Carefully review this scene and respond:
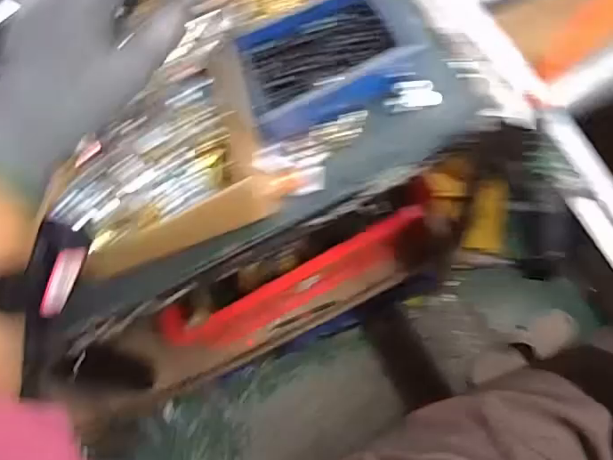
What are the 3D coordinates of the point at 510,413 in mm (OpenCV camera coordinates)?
(191, 185, 488)

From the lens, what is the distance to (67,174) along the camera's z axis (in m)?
0.45

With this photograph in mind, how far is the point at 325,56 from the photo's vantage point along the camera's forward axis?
435 mm

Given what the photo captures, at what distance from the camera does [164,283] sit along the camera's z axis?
43.5cm

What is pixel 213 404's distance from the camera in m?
1.15

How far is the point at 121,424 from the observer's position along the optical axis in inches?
44.84

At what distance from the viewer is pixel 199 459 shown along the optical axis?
44.05 inches

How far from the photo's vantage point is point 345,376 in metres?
1.12

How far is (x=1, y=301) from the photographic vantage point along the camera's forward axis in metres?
0.26

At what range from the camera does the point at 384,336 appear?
3.773 feet
